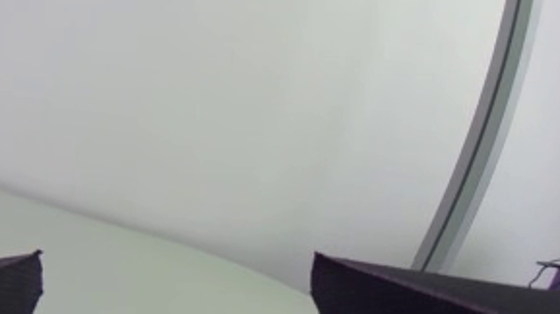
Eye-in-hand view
Which is further into the scene, point (107,278) or point (138,140)? Reply in plain English. Point (138,140) is further.
which is deeper point (0,39) or point (489,233)
Reply in plain English. Point (489,233).
Which is more close to camera, point (285,179) or point (504,231)? Reply in plain English. Point (285,179) is closest.
Compute the norm of the vector from point (107,278) to point (173,140). (in centimeters) A rough figure will do. Reply in plain English. My estimate is 29 centimetres.
the depth at point (173,140) in centimeters? A rough figure will do. Reply in plain English. Close to 77 centimetres.
How far from point (138,140) is point (0,39) in centimeters? A rough figure will do. Reply in plain English. roughly 31 centimetres
